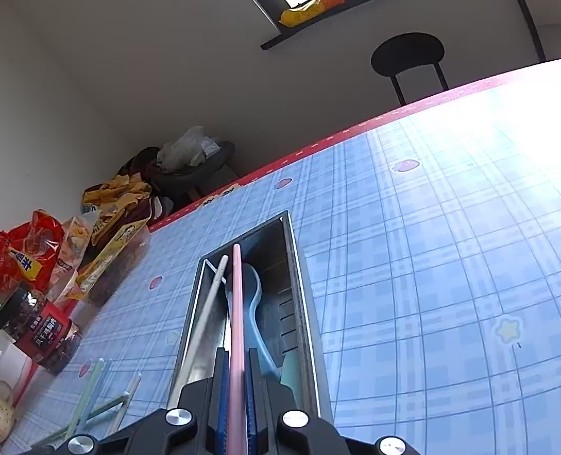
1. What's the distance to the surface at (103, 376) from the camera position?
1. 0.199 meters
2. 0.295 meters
2. 0.295 meters
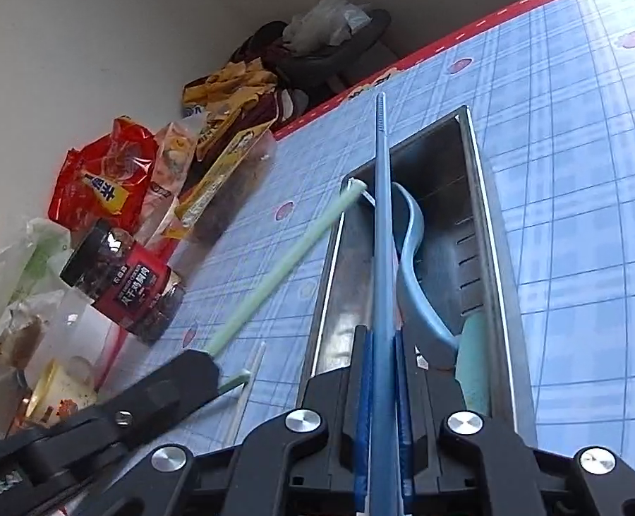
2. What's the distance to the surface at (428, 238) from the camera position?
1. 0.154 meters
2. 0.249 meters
2. 0.249 meters
